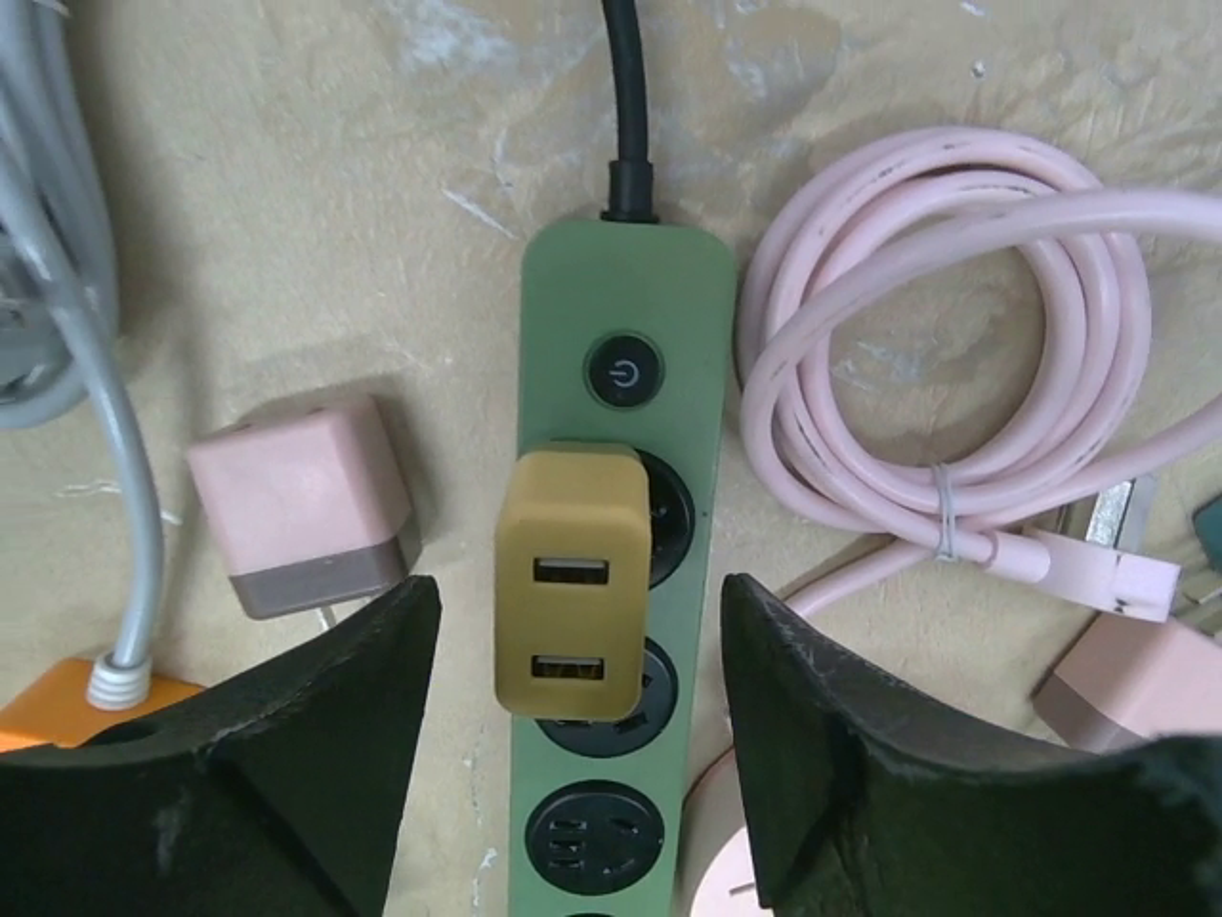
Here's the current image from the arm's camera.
Q: Coming at the green power strip from the side opposite the pink square adapter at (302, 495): is that the left or right in the camera image?
A: right
Q: Which side of the pink square adapter needs a block so the green power strip can't slide sideways into it, right or left, from the camera's view?
A: right
